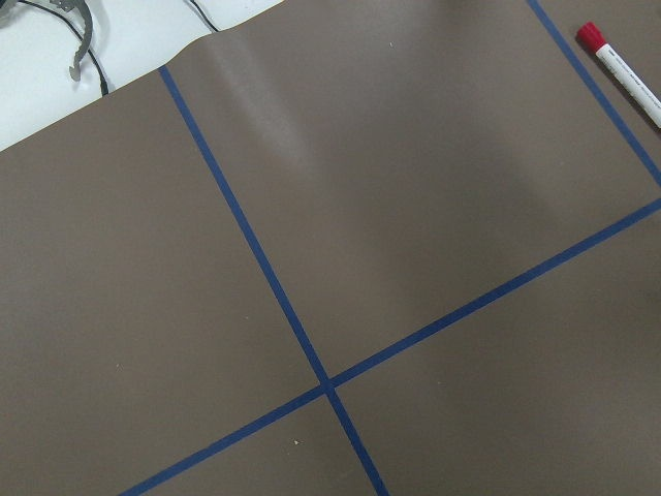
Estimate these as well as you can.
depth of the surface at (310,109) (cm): 53
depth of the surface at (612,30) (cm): 52
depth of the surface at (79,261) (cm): 52
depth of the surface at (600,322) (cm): 47
